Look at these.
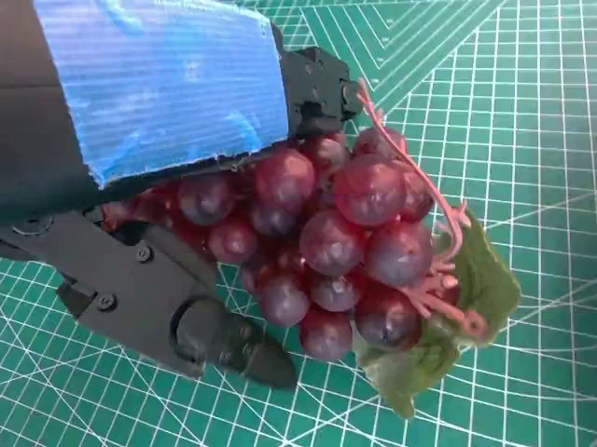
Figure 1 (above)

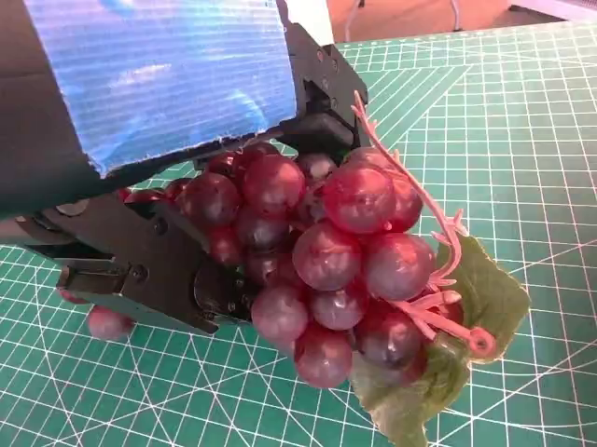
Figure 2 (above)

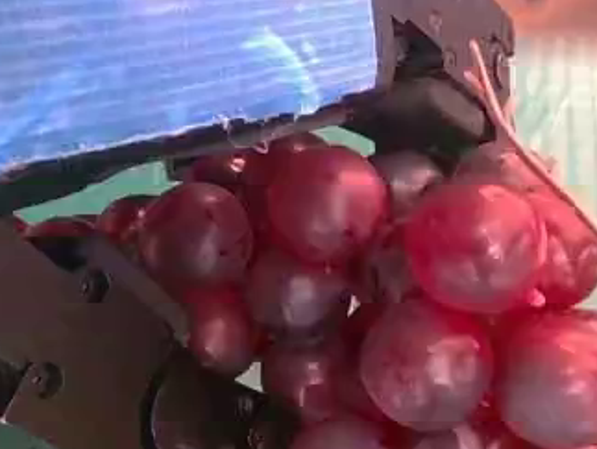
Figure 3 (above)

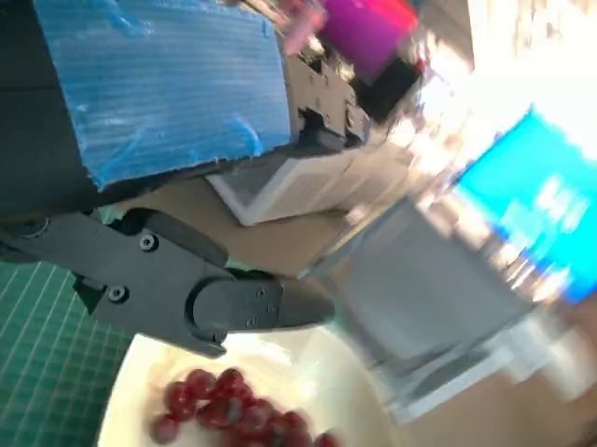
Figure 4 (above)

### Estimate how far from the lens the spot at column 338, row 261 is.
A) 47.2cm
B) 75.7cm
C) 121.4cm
C) 121.4cm

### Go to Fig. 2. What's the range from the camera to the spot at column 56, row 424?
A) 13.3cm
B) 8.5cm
A) 13.3cm

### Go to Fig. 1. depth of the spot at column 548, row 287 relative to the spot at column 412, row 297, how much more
2.5cm.

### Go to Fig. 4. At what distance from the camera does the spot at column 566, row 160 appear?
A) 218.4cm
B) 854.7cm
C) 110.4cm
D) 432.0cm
C) 110.4cm

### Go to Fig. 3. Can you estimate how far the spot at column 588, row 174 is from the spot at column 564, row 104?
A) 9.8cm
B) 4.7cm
B) 4.7cm

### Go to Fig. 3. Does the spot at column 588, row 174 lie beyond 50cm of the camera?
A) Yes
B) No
B) No

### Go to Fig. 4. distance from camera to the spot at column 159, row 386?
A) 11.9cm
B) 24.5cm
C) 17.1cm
B) 24.5cm

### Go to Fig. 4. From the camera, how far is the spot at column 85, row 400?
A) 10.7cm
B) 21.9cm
B) 21.9cm

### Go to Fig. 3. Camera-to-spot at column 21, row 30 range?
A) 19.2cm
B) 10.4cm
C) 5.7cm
C) 5.7cm

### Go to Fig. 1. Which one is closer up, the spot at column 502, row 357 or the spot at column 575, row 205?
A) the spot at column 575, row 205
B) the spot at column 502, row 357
B) the spot at column 502, row 357

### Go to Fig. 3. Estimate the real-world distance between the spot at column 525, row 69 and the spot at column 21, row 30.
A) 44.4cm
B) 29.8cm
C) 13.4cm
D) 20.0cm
B) 29.8cm

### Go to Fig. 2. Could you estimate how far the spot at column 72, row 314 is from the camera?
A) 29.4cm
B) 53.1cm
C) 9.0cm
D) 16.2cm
D) 16.2cm

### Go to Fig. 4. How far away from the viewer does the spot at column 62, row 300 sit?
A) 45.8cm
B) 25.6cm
B) 25.6cm

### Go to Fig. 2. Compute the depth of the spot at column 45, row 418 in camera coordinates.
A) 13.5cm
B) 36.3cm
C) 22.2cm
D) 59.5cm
A) 13.5cm

